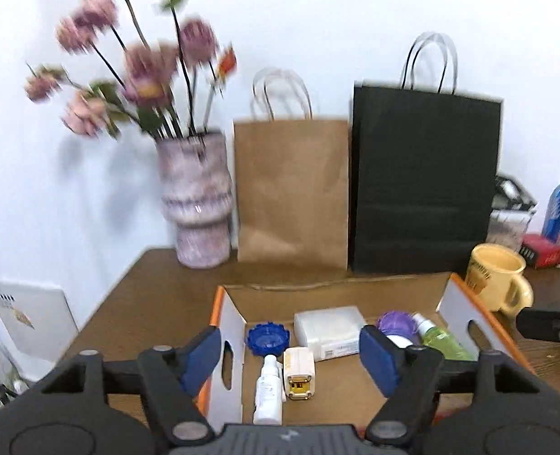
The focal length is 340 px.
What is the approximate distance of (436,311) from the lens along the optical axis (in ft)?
1.524

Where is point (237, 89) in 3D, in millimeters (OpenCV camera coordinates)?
(-81, -260, 599)

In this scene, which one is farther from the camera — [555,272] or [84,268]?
[84,268]

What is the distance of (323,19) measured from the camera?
533 mm

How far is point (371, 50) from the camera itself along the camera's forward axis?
1.795ft

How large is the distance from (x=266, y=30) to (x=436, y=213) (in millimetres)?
449

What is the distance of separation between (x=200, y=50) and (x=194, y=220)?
0.935 ft

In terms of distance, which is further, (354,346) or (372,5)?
(372,5)

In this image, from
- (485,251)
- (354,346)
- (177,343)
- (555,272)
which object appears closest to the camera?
(354,346)

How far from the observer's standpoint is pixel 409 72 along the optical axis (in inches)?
21.84

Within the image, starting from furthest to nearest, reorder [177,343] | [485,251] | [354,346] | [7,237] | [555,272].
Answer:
[7,237] → [555,272] → [485,251] → [177,343] → [354,346]

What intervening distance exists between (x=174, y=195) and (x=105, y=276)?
0.406 metres

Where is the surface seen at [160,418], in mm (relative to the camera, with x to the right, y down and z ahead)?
(-26, 40, 61)

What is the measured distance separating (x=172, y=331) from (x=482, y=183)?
0.556 metres

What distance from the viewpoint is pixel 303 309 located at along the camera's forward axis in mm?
454

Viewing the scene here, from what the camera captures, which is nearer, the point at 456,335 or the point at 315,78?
the point at 456,335

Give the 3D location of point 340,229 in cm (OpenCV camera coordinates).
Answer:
(10.7, 0.3, 59.6)

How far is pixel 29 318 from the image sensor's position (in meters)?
0.895

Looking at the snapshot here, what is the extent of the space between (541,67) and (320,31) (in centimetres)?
48.1

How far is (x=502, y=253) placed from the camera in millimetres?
486

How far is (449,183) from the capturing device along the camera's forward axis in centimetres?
51.9

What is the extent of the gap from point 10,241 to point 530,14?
1467mm

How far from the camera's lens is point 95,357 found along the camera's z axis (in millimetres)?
85
